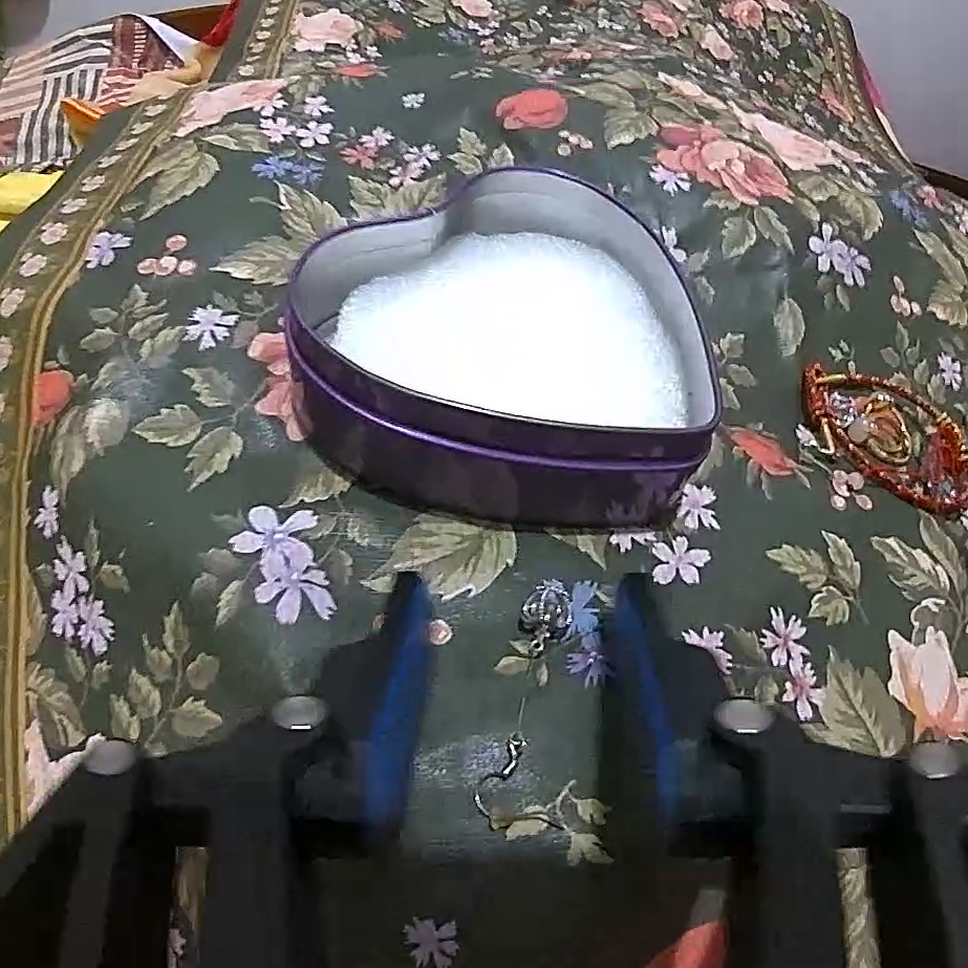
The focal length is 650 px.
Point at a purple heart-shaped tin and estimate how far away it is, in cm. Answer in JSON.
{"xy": [426, 449], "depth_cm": 12.7}
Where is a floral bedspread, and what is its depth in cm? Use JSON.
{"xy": [146, 558], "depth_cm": 11.9}
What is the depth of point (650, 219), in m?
0.207
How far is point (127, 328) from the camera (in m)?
0.149
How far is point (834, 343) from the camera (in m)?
0.203
